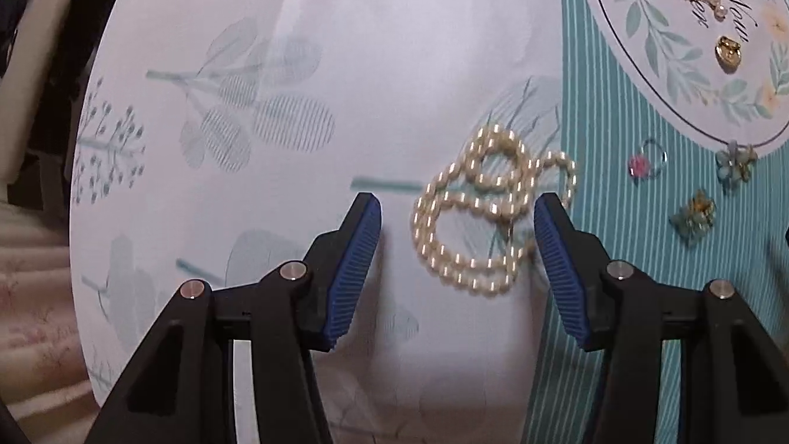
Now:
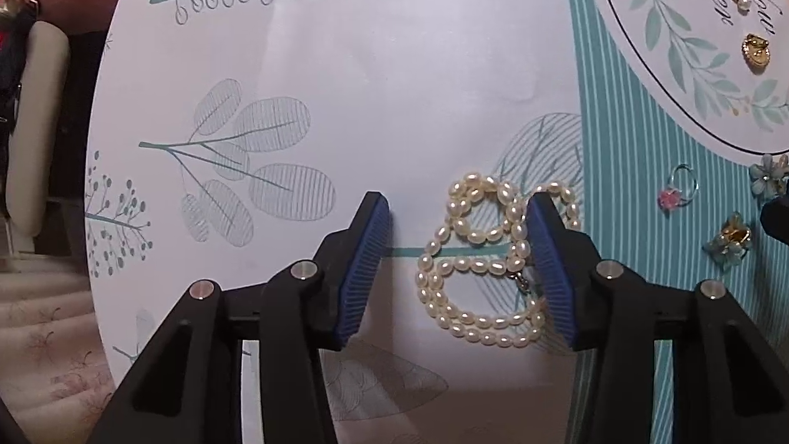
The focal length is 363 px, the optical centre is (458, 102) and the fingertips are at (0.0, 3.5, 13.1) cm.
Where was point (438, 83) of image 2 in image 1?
[440, 39]
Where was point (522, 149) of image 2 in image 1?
[508, 104]
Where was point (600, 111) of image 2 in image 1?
[579, 81]
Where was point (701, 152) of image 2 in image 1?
[670, 132]
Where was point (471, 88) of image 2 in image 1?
[469, 47]
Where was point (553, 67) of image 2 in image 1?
[543, 38]
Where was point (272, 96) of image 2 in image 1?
[287, 36]
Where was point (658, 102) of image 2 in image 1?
[633, 81]
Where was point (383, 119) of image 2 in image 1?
[388, 65]
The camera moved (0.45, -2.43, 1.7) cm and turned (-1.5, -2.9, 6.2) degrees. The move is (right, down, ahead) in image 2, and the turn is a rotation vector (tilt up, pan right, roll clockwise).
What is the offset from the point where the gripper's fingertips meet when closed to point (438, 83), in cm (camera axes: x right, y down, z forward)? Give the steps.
In image 1: (440, 39)
Lens distortion: small
Without the rotation = (440, 39) rotated by (1.5, 2.9, -6.2) degrees = (451, 31)
Shift in y = 31 − 83 = -52 px
Pixels from centre = 31 − 102 = -71 px
Depth = (focal length × move down − pixels from centre × move ahead) ÷ shift = (363 × (-2.43) − (-71) × 1.7) ÷ (-52) = (-882.09 − (-120.7)) ÷ (-52) = -761.39 ÷ (-52) = 14.6 cm
Right of the camera = (x − centre x) × depth ÷ focal length = (438 − 458) × 14.6 ÷ 363 = -0.8 cm
Down from the camera = (y − centre y) × depth ÷ focal length = (83 − 102) × 14.6 ÷ 363 = -0.8 cm
From the fingertips = (right, down, depth) − fingertips = (-0.8, -0.8, 14.6) − (0.0, 3.5, 13.1) = (-0.8, -4.3, 1.5) cm
Is that point where the fingertips would close? no
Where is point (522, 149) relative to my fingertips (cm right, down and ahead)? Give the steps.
In image 1: (508, 104)
Lens distortion: small
Without the rotation = (508, 104) rotated by (1.5, 2.9, -6.2) degrees = (526, 88)
Shift in y = 88 − 149 = -61 px
Pixels from centre = 88 − 102 = -14 px
Depth = (focal length × move down − pixels from centre × move ahead) ÷ shift = (363 × (-2.43) − (-14) × 1.7) ÷ (-61) = (-882.09 − (-23.8)) ÷ (-61) = -858.29 ÷ (-61) = 14.1 cm
Right of the camera = (x − centre x) × depth ÷ focal length = (522 − 458) × 14.1 ÷ 363 = 2.5 cm
Down from the camera = (y − centre y) × depth ÷ focal length = (149 − 102) × 14.1 ÷ 363 = 1.8 cm
From the fingertips = (right, down, depth) − fingertips = (2.5, 1.8, 14.1) − (0.0, 3.5, 13.1) = (2.5, -1.7, 1.0) cm
Is that point where the fingertips would close? maybe
